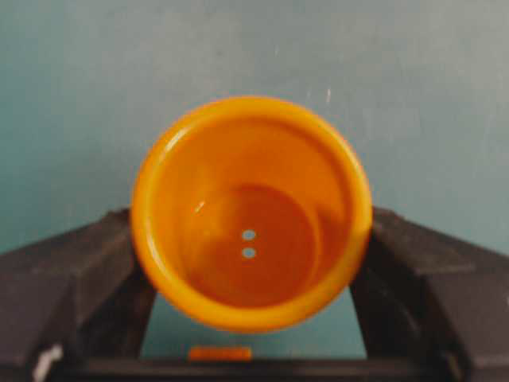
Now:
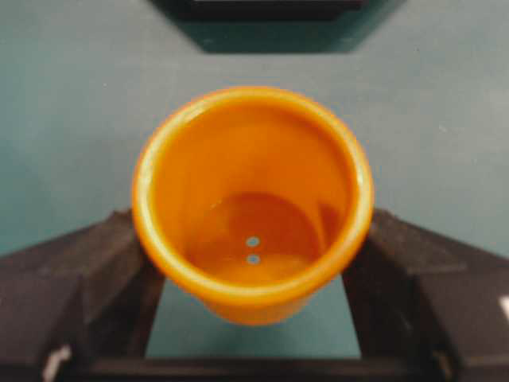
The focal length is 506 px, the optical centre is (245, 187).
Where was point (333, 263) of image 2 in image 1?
moved
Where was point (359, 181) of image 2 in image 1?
moved
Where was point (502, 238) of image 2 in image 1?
[434, 43]
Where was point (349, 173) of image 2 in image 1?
moved
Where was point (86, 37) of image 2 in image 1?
out of view
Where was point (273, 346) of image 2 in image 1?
hidden
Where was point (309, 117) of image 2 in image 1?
moved
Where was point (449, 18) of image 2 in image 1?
out of view
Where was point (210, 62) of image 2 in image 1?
out of view
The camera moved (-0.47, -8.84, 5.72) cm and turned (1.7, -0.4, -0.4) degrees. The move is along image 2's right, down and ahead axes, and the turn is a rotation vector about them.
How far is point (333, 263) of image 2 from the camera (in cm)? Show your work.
Match in image 1: it moved, so can't triangulate
Depth: about 10.3 cm
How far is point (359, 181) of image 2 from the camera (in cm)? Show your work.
Match in image 1: it moved, so can't triangulate
Depth: about 11.3 cm
